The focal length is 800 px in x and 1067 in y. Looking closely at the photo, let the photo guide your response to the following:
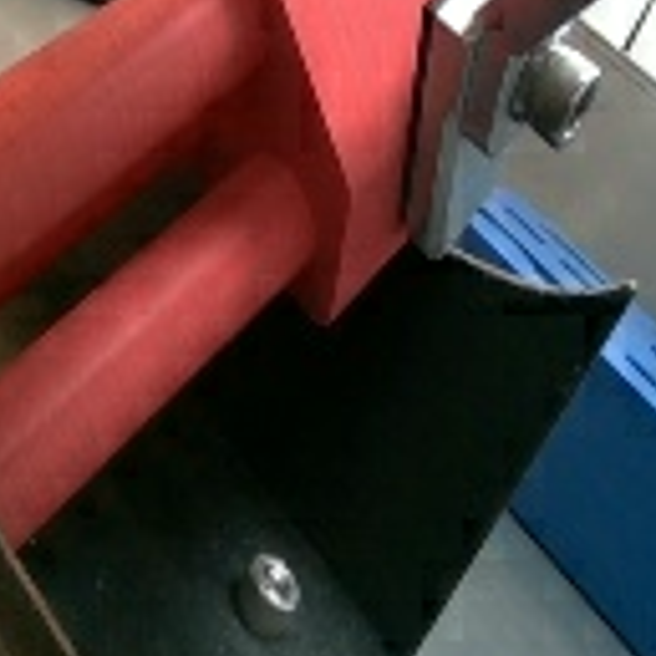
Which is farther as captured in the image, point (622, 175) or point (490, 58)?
point (622, 175)

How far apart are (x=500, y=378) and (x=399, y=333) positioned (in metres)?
0.020

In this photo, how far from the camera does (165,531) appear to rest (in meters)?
0.137

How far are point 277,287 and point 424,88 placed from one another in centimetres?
3.0

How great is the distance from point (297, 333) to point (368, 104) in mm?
56

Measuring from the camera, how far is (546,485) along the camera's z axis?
0.867ft

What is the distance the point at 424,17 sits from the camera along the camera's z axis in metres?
0.110

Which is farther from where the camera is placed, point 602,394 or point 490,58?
point 602,394

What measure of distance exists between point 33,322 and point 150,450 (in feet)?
0.098

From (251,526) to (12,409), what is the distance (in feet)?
0.225

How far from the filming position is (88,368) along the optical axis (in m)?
0.097

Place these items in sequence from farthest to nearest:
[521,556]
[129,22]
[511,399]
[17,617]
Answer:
[521,556], [511,399], [129,22], [17,617]

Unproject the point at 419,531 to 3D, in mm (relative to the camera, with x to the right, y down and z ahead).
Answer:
(17, 28, 152)

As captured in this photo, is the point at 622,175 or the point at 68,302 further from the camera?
the point at 622,175

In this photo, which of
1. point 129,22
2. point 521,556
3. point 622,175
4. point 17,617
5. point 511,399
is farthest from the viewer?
point 622,175

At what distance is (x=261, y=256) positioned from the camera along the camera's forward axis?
113 millimetres

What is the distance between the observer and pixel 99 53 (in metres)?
0.094

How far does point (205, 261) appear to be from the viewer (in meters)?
0.107

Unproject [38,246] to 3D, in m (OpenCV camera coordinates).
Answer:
(-0.034, -0.007, 0.092)

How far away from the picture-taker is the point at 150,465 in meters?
0.147

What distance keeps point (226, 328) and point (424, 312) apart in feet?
0.165

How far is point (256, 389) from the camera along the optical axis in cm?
16.4

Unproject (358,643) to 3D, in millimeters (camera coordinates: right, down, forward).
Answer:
(5, 43, 151)
